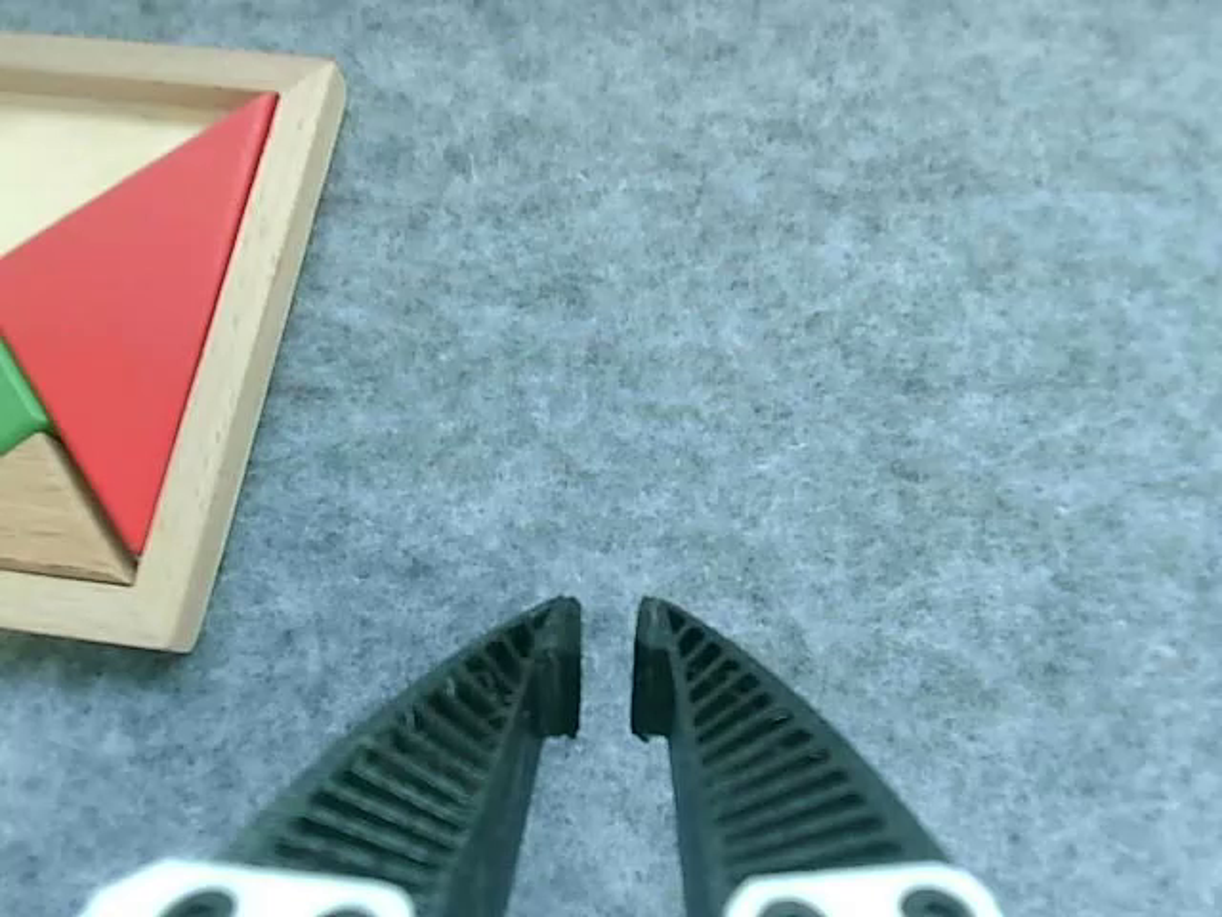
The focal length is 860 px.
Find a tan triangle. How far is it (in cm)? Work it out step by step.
Location: (52, 526)
Edge pixels: (66, 453), (66, 575)
Span in pixels = 575 - 453 = 122 px
True span ≈ 2.2 cm
Distance = focal length · true span / span in pixels = 860 · 2.2 / 122 = 15.5 cm
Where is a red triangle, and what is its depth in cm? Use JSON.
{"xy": [107, 297], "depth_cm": 16.3}
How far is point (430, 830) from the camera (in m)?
0.083
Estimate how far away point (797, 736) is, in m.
0.096
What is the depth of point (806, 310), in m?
0.168
